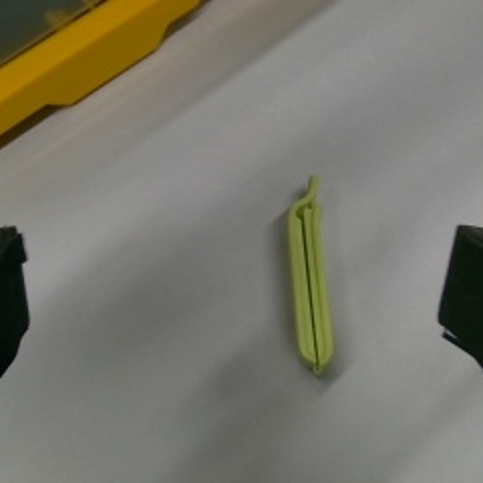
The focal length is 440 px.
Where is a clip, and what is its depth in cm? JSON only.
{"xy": [310, 284], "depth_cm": 14.5}
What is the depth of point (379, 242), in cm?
15.6
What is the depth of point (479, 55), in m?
0.183
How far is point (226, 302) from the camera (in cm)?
15.4
